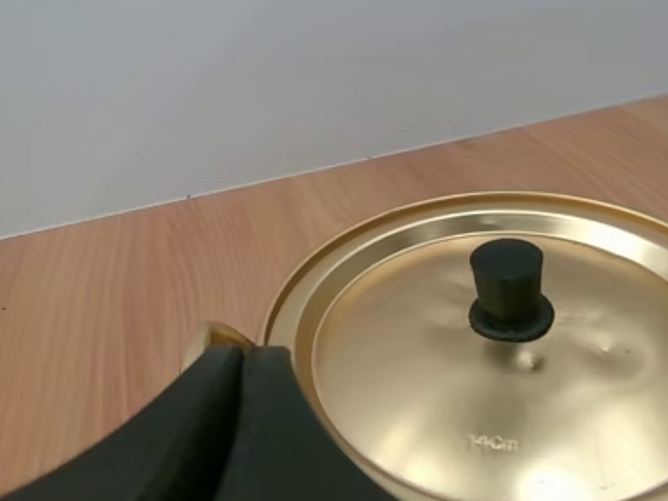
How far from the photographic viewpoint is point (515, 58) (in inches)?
19.24

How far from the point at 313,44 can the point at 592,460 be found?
0.34 m

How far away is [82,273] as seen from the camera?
1.406ft

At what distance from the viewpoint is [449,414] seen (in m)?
0.20

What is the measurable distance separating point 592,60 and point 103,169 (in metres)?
0.37

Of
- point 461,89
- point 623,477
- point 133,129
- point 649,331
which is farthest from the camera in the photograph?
point 461,89

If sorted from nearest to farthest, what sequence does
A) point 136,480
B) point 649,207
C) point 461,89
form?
1. point 136,480
2. point 649,207
3. point 461,89

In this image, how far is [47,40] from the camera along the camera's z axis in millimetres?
411

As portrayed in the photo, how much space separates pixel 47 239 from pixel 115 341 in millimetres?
145

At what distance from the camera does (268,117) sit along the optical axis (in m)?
0.47

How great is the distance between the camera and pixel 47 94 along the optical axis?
0.43m

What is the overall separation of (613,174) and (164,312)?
299 mm

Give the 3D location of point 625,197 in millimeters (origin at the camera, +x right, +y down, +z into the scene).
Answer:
(181, -33, 422)

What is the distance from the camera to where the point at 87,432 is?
31.4cm

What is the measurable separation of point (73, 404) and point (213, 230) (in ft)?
0.52

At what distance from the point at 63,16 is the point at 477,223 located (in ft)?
0.95

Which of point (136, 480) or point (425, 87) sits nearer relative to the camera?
point (136, 480)

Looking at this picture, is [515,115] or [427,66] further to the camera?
[515,115]

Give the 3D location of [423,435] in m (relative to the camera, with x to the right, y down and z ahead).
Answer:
(0.025, 0.053, 0.197)

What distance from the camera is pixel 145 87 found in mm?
442

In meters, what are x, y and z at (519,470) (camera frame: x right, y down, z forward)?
(0.049, 0.058, 0.185)

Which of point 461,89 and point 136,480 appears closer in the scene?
point 136,480

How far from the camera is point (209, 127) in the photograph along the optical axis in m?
0.47
